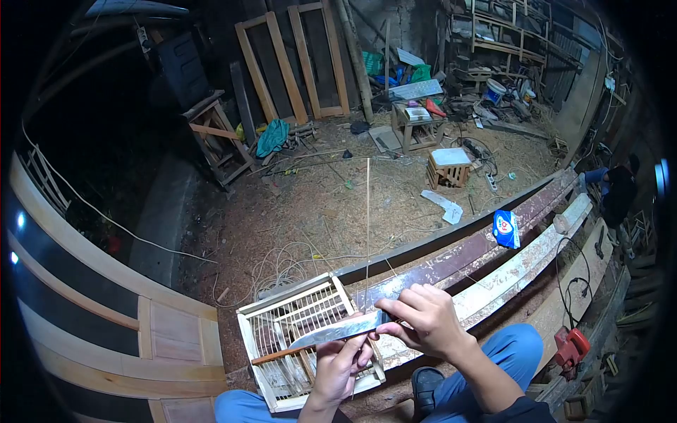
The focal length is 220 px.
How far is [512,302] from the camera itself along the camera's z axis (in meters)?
0.82

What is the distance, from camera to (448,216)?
4.575 feet

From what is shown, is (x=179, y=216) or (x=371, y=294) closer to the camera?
(x=371, y=294)

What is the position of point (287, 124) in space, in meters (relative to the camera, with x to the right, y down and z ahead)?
(-0.524, -0.902, 2.003)

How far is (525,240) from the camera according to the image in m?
1.13

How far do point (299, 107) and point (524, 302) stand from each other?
2.64 metres

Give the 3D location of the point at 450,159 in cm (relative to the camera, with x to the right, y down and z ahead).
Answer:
(76.6, -37.8, 132.0)

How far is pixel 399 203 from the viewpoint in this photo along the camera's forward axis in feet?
5.03

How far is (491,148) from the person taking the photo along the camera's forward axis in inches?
66.88

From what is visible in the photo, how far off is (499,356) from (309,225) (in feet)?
4.62

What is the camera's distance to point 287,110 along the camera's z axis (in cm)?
219.2

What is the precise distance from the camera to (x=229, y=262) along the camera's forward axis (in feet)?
4.76

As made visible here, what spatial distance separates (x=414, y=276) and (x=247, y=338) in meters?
0.56

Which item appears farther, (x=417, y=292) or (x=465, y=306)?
(x=465, y=306)

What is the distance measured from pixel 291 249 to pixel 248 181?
2.986ft

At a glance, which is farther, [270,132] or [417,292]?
[270,132]

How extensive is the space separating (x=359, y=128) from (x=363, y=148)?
293mm

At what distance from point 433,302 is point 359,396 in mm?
937

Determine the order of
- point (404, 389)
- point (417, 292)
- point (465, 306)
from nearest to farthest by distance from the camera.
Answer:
point (417, 292) → point (465, 306) → point (404, 389)

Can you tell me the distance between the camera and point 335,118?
7.369 feet

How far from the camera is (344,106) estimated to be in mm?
2237

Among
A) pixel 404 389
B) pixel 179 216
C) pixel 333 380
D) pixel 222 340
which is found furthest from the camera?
pixel 179 216

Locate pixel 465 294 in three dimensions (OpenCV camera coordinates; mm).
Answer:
(440, 279, 624)
